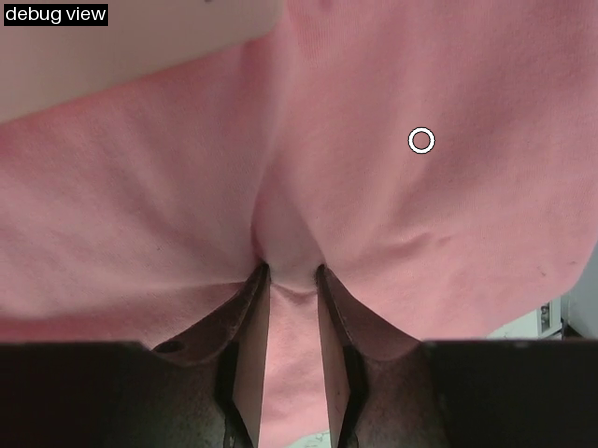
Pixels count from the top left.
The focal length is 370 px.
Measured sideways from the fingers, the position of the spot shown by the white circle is 0.05 metres to the right.
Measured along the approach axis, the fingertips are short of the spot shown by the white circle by 0.03 metres.
